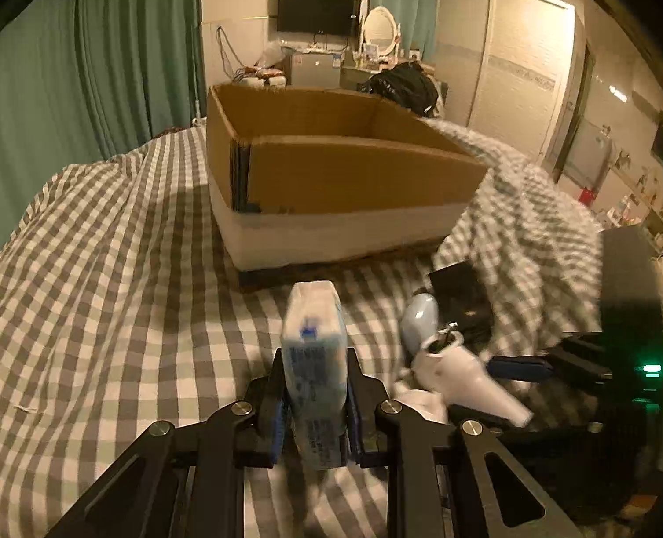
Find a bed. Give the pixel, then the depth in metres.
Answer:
[103,234], 0.192 metres

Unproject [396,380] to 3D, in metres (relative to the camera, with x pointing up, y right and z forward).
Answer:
(-0.079, 0.048, 0.180)

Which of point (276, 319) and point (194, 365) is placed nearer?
point (194, 365)

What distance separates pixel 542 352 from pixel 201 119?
1.80 m

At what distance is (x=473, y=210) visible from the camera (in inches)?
12.93

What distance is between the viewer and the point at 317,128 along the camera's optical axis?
0.30m

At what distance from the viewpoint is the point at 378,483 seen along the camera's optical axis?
119 millimetres

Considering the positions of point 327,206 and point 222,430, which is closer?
point 222,430

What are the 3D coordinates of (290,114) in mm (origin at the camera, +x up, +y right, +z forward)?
(176, -43, 269)

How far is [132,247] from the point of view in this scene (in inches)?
7.31

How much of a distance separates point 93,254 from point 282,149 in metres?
0.19

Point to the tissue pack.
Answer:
(313, 353)

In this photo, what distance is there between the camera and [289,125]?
0.913 feet

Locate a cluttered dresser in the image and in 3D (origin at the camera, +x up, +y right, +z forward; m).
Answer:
(314, 68), at (1.431, -0.090, 1.536)

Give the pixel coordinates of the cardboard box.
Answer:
[324,172]

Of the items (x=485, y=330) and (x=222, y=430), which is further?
(x=485, y=330)

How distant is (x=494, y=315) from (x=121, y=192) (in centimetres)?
41.7

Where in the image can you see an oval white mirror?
(381, 25)

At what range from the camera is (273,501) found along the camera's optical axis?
79mm

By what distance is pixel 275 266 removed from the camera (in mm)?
174

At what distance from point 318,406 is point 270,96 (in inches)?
11.32

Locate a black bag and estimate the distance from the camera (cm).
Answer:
(401,86), 115.7 cm

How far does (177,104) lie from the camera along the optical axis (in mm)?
1585
